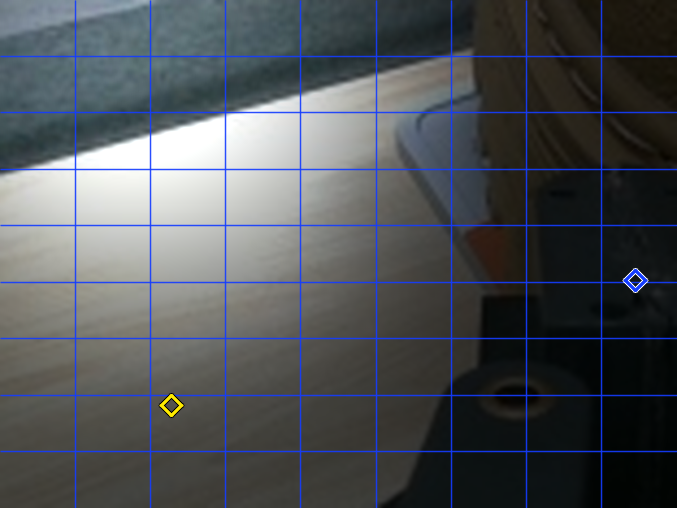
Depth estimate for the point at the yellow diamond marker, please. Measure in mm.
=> 355
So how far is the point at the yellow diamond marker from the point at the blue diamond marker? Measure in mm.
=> 288
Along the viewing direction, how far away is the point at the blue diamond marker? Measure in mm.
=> 84
